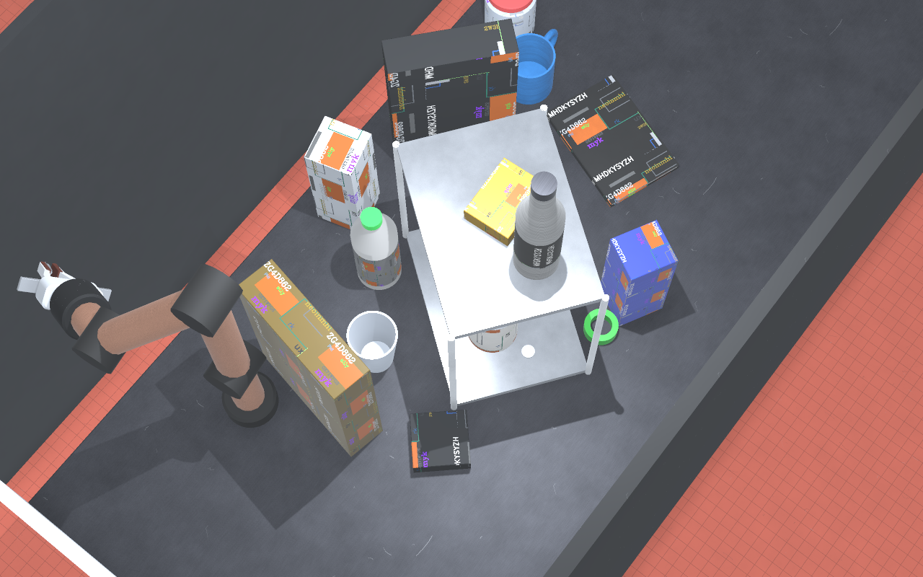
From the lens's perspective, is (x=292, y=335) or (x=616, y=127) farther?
(x=616, y=127)

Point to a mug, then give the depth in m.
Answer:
[536, 66], 2.409 m

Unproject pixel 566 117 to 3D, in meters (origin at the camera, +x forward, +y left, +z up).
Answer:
(2.369, -0.162, 0.263)

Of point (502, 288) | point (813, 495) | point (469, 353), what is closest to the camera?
point (502, 288)

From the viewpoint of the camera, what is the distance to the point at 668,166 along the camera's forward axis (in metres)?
2.339

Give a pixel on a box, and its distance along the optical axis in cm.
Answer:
(342, 172), 212.1 cm

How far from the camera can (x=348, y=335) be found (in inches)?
84.91

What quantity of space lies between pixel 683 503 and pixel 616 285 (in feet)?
3.102

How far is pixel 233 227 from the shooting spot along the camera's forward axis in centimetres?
318.3

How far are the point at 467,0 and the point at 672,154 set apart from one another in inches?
45.52

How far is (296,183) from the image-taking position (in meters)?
3.234

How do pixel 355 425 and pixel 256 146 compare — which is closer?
pixel 355 425

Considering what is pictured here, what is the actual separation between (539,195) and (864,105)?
85.7 cm

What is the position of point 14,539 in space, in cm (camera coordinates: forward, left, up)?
(297.4, 86.6, -48.6)

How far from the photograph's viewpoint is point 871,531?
2.967m

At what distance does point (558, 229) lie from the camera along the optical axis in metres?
1.823

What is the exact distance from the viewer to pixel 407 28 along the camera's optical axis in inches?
130.58

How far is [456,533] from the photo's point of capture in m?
2.156

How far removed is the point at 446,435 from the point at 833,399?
1169 millimetres
